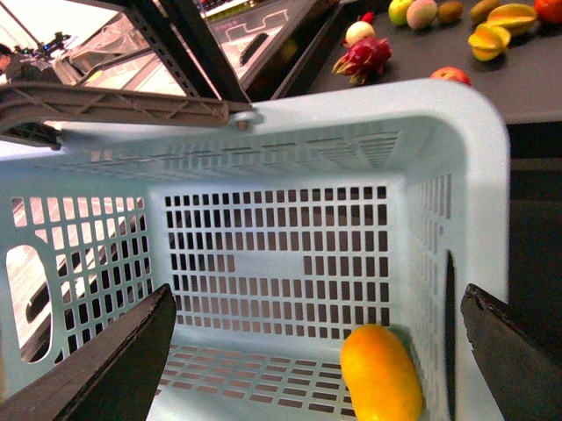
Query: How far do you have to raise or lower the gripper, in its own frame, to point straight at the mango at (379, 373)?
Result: 19.4 cm down
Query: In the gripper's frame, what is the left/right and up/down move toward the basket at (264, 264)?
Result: 2.9 cm to the left, 19.2 cm down
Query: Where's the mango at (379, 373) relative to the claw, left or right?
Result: Right
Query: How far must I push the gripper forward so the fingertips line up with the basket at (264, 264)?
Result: Approximately 25.8 cm
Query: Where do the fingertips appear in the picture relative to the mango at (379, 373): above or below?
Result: Above
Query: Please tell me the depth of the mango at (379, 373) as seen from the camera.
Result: Approximately 29.5 cm
